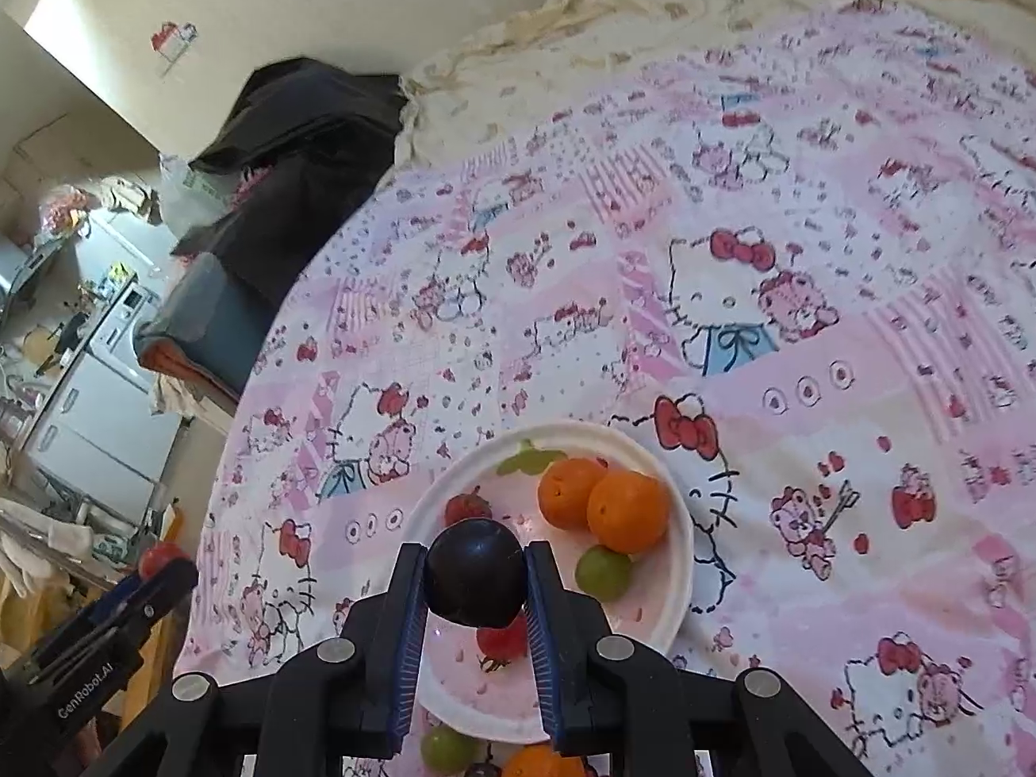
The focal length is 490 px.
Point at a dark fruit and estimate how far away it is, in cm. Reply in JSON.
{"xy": [475, 566], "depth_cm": 10.9}
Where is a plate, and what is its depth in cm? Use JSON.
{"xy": [488, 705], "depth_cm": 24.8}
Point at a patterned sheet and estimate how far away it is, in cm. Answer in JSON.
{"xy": [827, 258], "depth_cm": 25.1}
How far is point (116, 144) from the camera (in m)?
2.09
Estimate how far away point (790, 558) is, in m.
0.20
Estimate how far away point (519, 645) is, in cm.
25.8
